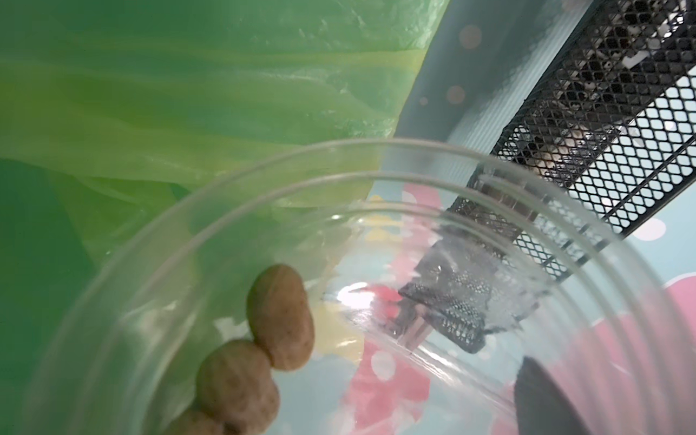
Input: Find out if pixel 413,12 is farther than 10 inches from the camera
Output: No.
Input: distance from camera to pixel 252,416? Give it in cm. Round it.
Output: 10 centimetres.
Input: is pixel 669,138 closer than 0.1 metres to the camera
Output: No.
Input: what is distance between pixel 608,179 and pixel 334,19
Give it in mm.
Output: 180 millimetres.
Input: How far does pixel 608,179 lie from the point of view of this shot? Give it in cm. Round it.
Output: 20 centimetres.
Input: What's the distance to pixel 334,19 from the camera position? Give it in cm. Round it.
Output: 12 centimetres.
